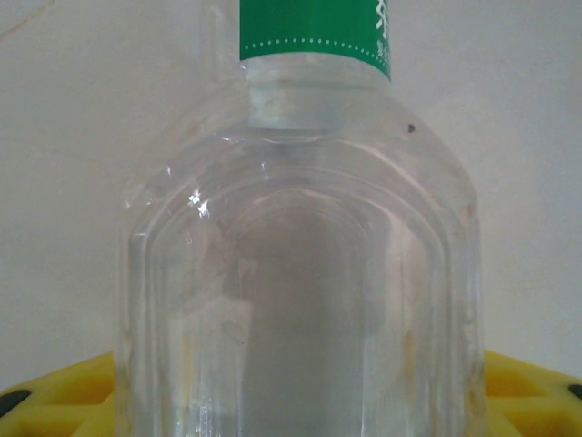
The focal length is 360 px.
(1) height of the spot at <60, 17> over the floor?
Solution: 0.0in
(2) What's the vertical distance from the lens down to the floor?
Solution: 4.2in
